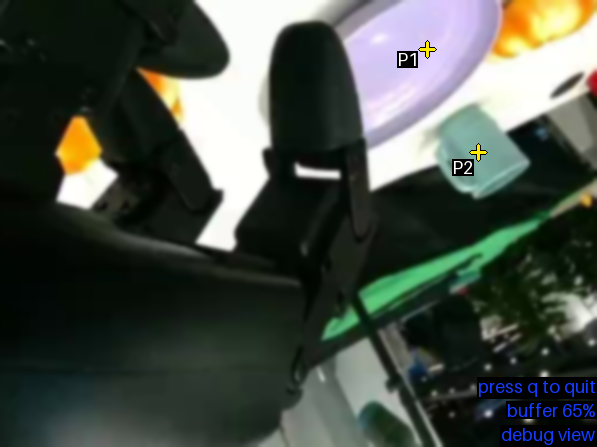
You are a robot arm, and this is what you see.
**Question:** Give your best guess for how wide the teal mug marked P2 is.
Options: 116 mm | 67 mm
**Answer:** 116 mm

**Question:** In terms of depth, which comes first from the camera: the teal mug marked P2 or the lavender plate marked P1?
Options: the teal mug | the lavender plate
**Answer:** the lavender plate

